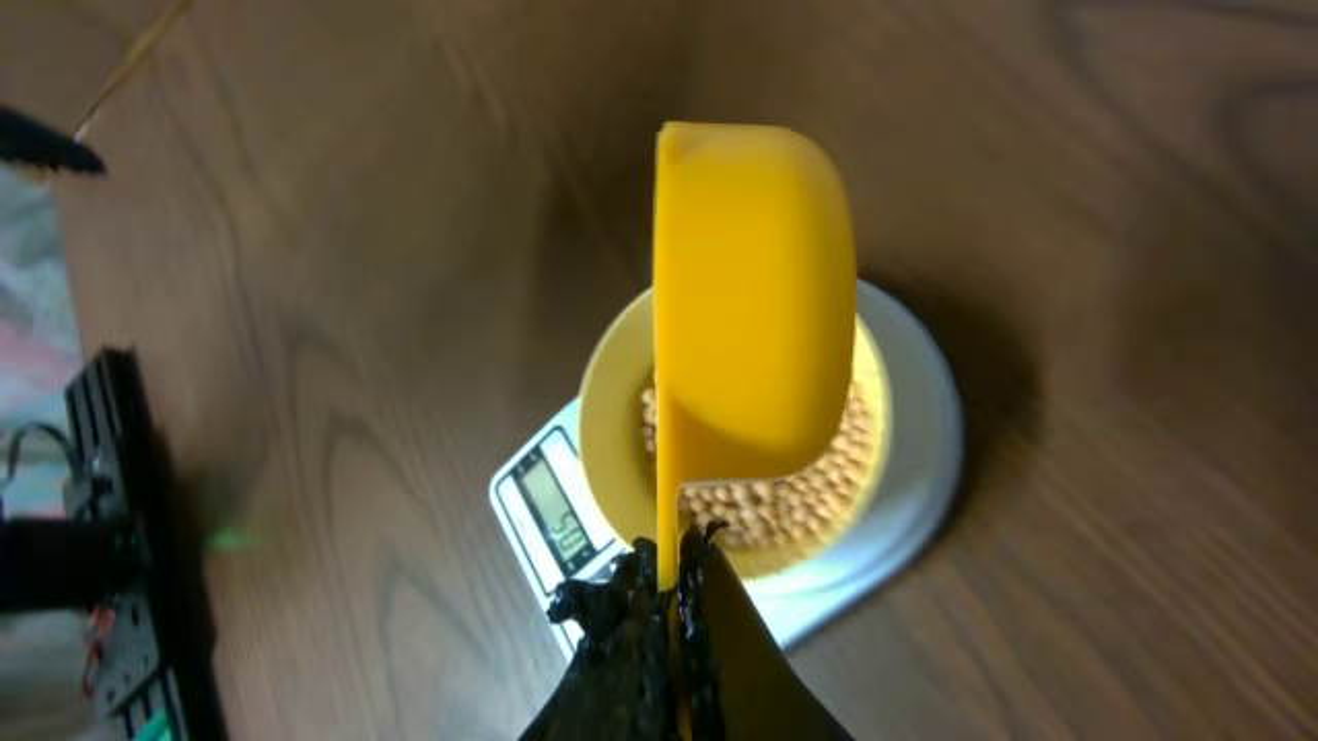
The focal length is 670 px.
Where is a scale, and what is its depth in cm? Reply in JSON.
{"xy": [565, 544], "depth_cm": 33.0}
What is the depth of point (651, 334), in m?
0.28
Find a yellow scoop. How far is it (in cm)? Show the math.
Location: (752, 219)
Edges: (655, 356), (848, 353)
Span in pixels = √((848 - 655)² + (356 - 353)²) = 193 px
Real span ≈ 2.9 cm
Depth = focal length · real span / span in pixels = 670 · 2.9 / 193 = 10.1 cm
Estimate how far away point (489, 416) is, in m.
0.39
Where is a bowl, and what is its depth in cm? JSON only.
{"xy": [620, 369], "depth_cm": 27.7}
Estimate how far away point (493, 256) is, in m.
0.42
